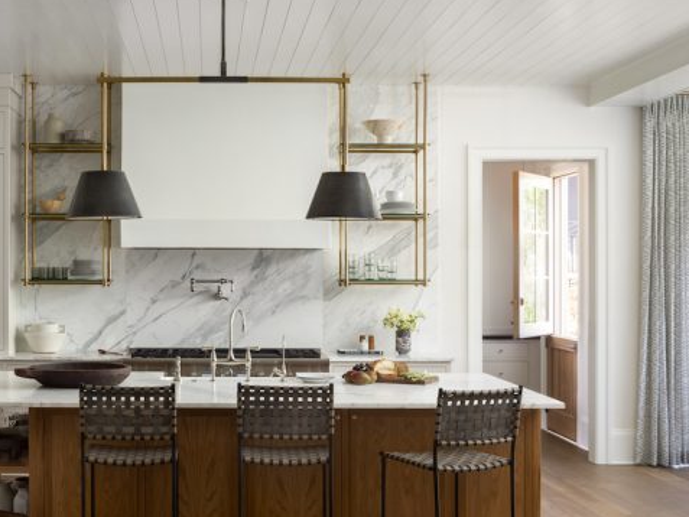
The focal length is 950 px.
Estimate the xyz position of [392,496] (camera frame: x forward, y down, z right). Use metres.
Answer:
(4.53, 1.14, 0.23)

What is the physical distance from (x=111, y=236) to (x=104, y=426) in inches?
123

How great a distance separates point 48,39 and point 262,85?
1563 millimetres

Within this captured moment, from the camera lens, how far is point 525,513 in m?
4.53

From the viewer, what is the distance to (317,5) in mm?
4934

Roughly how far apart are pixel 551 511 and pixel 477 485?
127 cm

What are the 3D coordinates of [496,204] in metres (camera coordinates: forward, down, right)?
(8.98, -0.51, 1.42)

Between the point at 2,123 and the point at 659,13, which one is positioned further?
the point at 2,123

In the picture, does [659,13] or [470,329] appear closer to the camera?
[659,13]

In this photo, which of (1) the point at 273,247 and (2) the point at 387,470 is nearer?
(2) the point at 387,470

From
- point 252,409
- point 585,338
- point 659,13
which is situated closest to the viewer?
point 252,409

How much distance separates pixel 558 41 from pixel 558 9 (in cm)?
72

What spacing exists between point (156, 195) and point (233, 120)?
2.46ft

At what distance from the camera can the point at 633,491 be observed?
616 centimetres

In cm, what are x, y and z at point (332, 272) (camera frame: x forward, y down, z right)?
(707, 10, -9)

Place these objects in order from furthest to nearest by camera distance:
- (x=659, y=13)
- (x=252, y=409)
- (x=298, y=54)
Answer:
(x=298, y=54), (x=659, y=13), (x=252, y=409)

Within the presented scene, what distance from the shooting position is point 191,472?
447 centimetres

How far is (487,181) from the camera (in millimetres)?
8984

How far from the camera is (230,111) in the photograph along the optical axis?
21.8 feet

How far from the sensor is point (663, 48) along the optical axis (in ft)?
19.4

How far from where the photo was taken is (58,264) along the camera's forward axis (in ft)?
22.7

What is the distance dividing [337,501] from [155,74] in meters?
3.47

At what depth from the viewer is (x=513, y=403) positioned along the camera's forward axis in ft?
13.4
